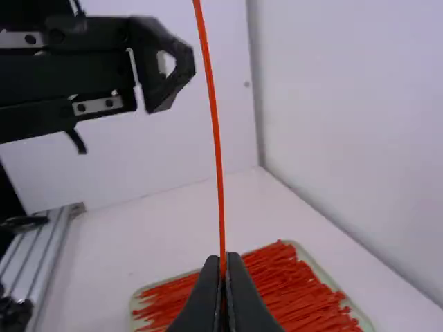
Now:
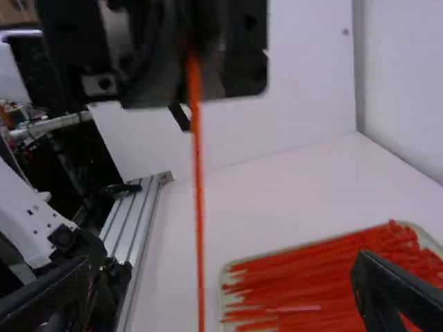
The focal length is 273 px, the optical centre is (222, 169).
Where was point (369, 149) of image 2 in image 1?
[267, 181]
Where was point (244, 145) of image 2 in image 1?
[160, 176]
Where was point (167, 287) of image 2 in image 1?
[73, 321]
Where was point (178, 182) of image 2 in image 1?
[92, 213]
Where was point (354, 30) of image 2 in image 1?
[253, 83]
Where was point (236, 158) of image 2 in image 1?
[152, 188]
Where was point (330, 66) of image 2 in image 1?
[235, 110]
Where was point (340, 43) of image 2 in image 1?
[242, 93]
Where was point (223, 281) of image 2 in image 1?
[133, 308]
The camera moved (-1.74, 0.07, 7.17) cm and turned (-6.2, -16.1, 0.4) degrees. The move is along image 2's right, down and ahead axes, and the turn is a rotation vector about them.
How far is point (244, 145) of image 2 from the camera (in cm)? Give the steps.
In image 1: (160, 176)
Lens distortion: small
Without the rotation = (160, 176) rotated by (6.2, 16.1, -0.4) degrees = (238, 147)
Shift in x = 238 − 244 = -6 px, too small to triangulate
Depth by eye ≈ 86.3 cm
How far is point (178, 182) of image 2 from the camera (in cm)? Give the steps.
In image 1: (92, 213)
Lens distortion: small
Without the rotation = (92, 213) rotated by (6.2, 16.1, -0.4) degrees = (178, 181)
Shift in y = 181 − 182 = -1 px, too small to triangulate
Depth by eye ≈ 86.8 cm
